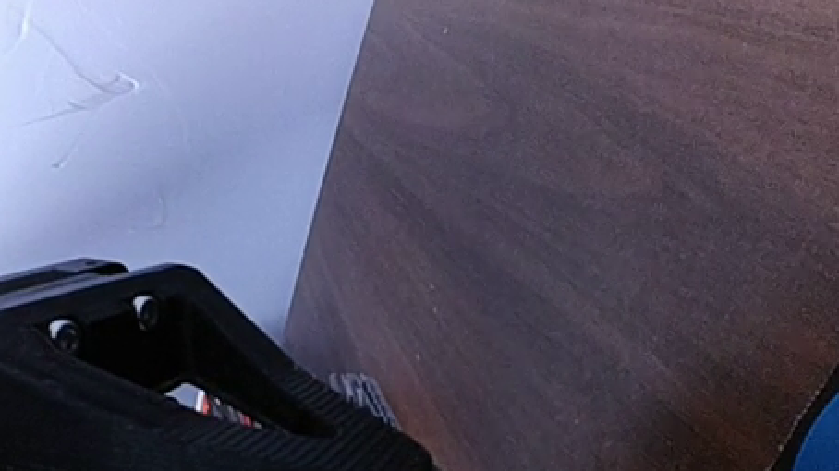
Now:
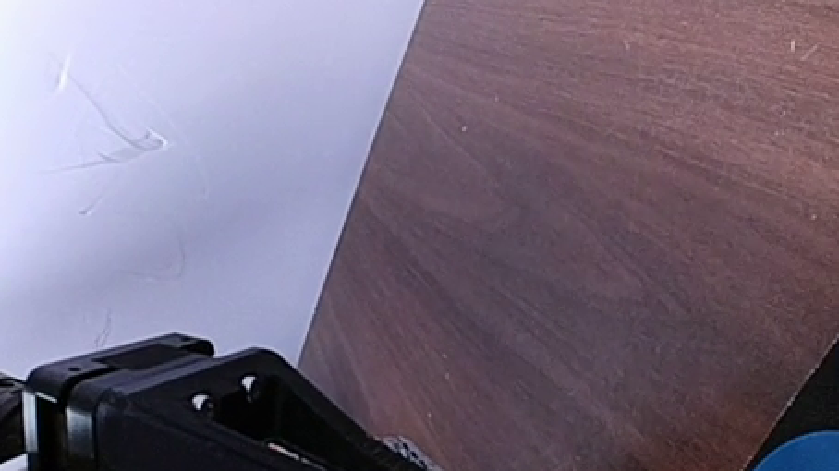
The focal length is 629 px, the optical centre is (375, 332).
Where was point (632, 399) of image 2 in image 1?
[653, 322]
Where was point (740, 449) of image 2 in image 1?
[800, 382]
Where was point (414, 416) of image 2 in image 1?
[402, 359]
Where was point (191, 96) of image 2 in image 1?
[160, 33]
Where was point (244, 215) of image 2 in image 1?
[226, 156]
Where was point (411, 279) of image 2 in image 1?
[395, 205]
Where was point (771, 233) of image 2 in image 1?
[823, 91]
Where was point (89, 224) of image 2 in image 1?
[63, 177]
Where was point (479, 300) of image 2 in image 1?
[467, 217]
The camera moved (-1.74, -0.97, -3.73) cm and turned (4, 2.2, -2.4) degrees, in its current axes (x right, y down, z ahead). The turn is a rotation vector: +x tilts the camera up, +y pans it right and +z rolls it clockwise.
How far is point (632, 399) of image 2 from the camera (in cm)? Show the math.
In image 1: (653, 322)
Lens distortion: too large to triangulate
Depth by eye ≈ 16.6 cm
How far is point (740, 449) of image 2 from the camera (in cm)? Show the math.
In image 1: (800, 382)
Lens distortion: too large to triangulate
Depth by eye ≈ 13.0 cm
